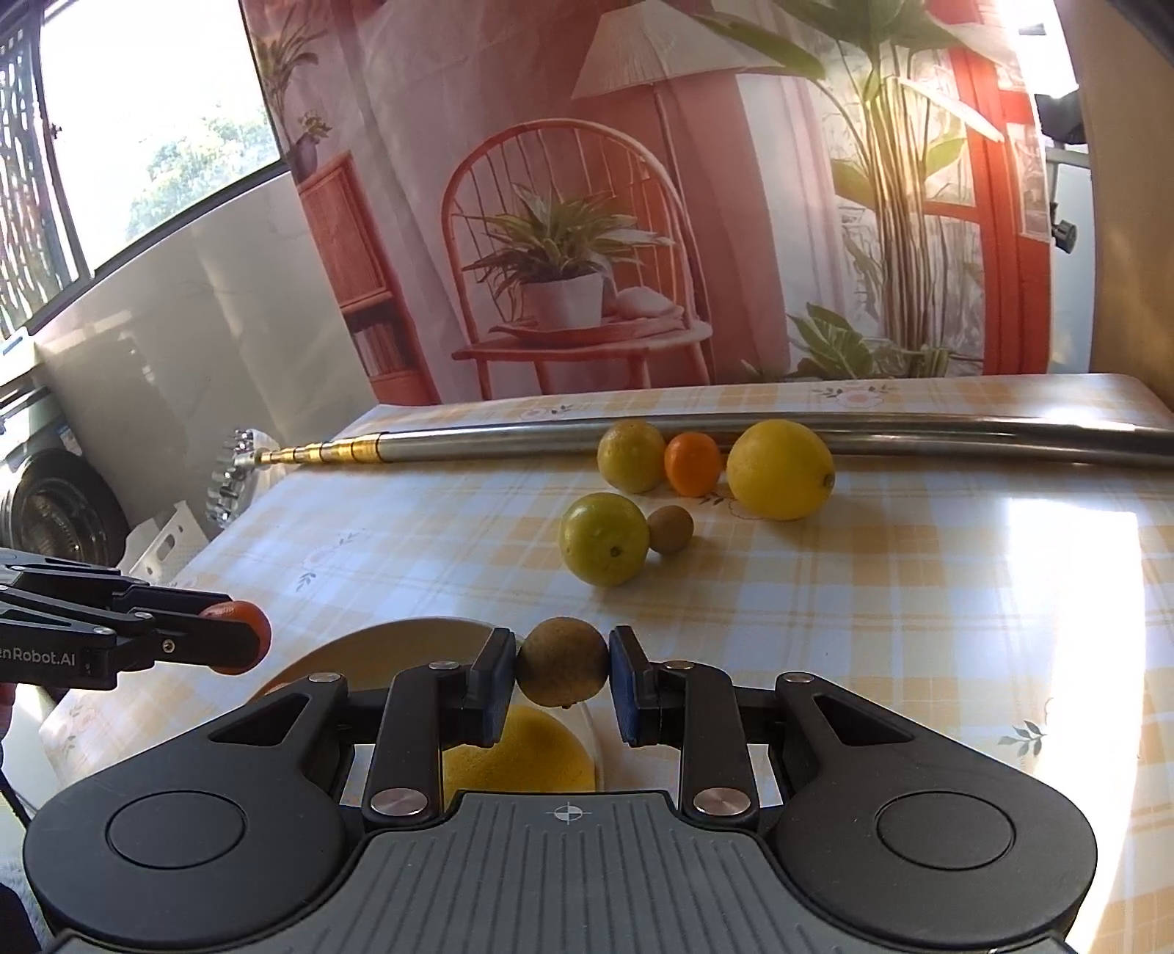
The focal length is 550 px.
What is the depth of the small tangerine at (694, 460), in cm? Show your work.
Physical size ≈ 4.5 cm
Opposite edges: (694, 432), (694, 497)
Apparent size = 497 - 432 = 65 px
Distance = focal length × physical size / apparent size = 550 × 4.5 / 65 = 38.1 cm
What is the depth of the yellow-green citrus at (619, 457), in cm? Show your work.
Physical size ≈ 4.9 cm
Opposite edges: (596, 457), (664, 457)
Apparent size = 664 - 596 = 68 px
Distance = focal length × physical size / apparent size = 550 × 4.9 / 68 = 39.6 cm
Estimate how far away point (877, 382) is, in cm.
46.3
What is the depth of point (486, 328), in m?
1.030
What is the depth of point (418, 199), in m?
0.905
